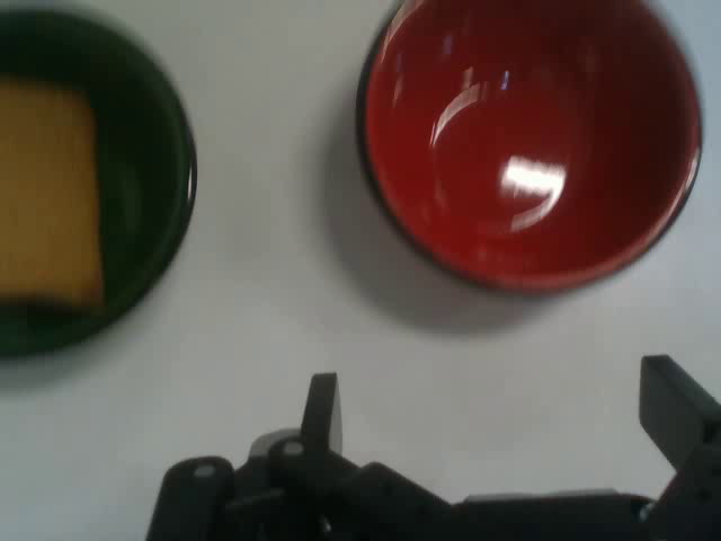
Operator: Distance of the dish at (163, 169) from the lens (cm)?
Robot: 32.7 cm
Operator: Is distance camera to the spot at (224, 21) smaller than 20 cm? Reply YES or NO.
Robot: NO
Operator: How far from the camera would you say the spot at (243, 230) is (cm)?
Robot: 34.8 cm
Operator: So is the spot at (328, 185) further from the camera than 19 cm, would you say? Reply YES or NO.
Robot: YES
